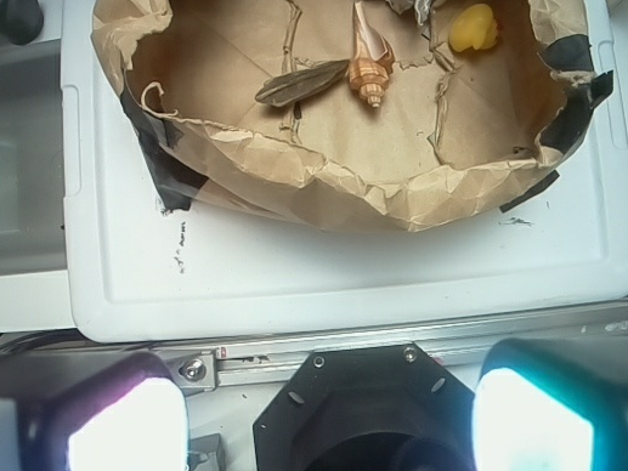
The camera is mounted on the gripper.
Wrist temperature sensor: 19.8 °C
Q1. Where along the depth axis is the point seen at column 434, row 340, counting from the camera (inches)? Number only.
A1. 10.9

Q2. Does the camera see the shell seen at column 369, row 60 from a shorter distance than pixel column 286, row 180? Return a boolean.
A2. False

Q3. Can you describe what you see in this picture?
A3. A crumpled brown paper container patched with black tape sits on a white plastic surface, holding a spiral shell, a dried leaf-like item and a small yellow object, with black gripper parts and two bright glowing lights at the bottom.

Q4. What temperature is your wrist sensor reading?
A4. My wrist temperature sensor reads 19.8 °C.

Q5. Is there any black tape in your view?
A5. Yes, there is black tape in view.

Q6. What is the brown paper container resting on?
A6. A white plastic surface

